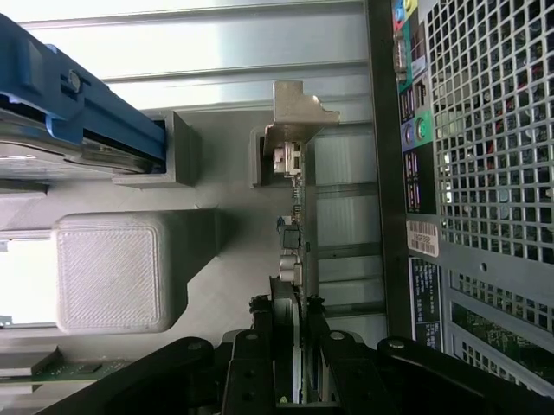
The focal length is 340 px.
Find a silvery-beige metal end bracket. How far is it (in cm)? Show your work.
Pixel: (300, 117)
Endpoints: (273, 118), (338, 118)
Span in pixels = 338 - 273 = 65 px
Actual span ≈ 2.0 cm
Depth = focal length · actual span / span in pixels = 340 · 2.0 / 65 = 10.5 cm
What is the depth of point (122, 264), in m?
0.077
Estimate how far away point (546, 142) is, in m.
0.102
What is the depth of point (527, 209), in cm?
11.2
